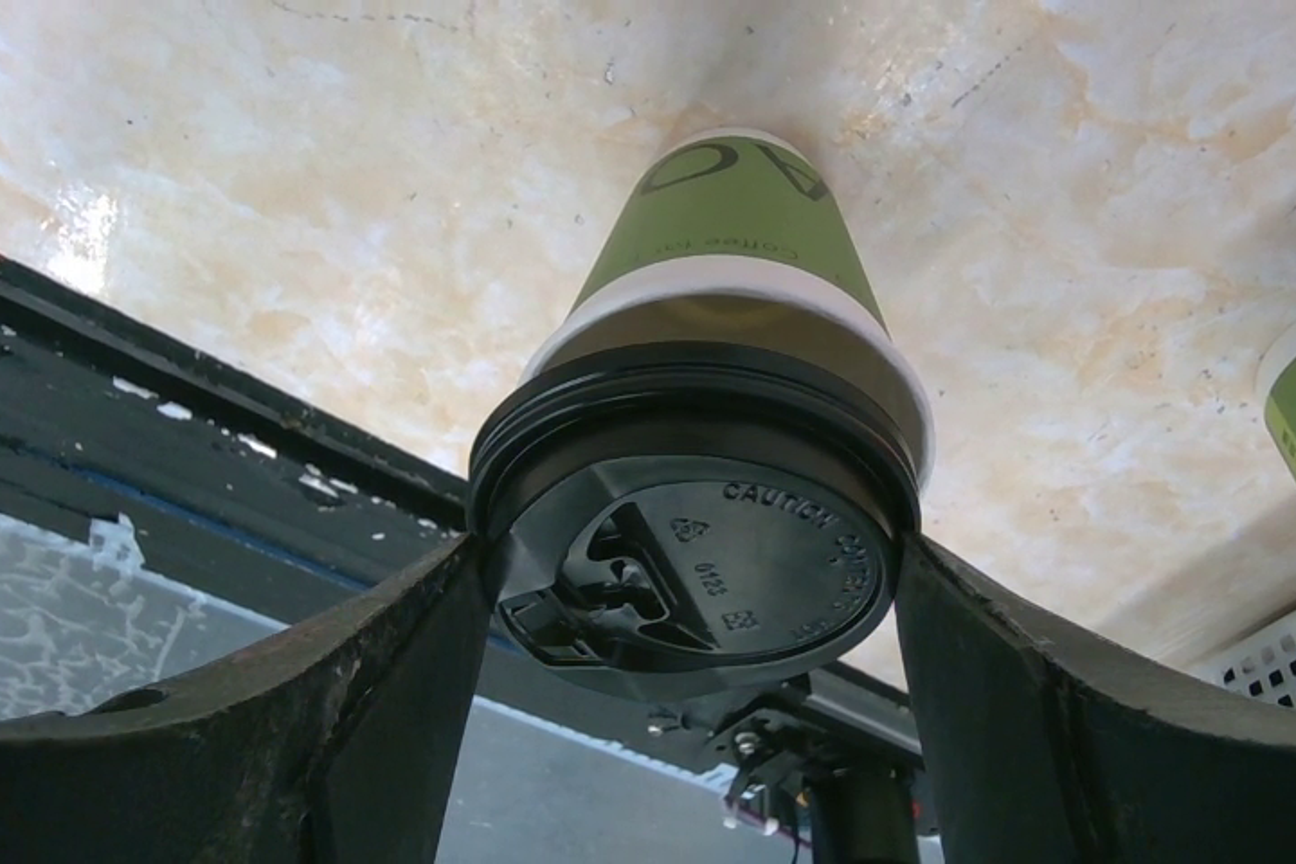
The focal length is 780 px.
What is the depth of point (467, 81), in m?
0.220
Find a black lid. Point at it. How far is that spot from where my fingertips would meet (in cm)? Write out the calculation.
Where the fingertips would meet: pixel (694, 545), depth ≈ 14.9 cm
Black lid: pixel (695, 513), depth ≈ 12.8 cm
Forward = object depth - fingertip depth = 12.8 - 14.9 = -2.1 cm
Right of the fingertips ≈ 0.1 cm
Down from the fingertips ≈ -0.8 cm
Total distance = √(forward² + right² + down²) = √((-2.1)² + 0.1² + (-0.8)²) = 2.2 cm
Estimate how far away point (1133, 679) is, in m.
0.080
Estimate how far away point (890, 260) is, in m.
0.253
